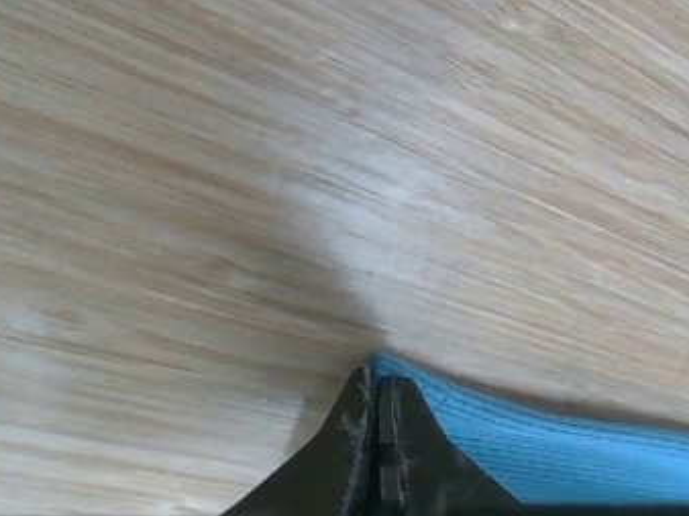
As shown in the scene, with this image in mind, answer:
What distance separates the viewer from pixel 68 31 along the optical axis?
0.112 m

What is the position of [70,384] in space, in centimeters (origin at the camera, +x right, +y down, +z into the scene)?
(-4.5, 2.1, 13.5)

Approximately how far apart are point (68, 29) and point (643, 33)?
9.3 cm

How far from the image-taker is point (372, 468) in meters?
0.102

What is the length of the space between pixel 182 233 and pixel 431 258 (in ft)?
0.145

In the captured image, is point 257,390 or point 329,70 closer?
point 329,70

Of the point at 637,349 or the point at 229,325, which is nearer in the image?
the point at 229,325

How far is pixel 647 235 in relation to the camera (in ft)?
0.515

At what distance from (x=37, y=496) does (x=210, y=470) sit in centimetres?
3.0

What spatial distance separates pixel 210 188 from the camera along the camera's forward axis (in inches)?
5.01

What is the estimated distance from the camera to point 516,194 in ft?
0.472

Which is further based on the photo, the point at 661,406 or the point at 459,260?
the point at 661,406

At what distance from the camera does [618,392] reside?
174 mm

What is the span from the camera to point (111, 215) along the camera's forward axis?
12.4cm

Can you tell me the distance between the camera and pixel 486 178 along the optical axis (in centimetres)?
14.1

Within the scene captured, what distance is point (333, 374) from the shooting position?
0.489 ft

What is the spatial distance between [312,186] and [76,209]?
36mm

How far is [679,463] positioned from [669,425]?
12mm

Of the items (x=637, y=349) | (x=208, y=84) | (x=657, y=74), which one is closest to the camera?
(x=208, y=84)

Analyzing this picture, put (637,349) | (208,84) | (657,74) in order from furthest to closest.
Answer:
(637,349), (657,74), (208,84)

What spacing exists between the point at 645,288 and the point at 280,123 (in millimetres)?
86

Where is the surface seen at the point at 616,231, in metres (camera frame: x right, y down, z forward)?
(0.053, -0.005, 0.154)

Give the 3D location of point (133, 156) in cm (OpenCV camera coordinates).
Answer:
(-3.1, -1.5, 12.2)
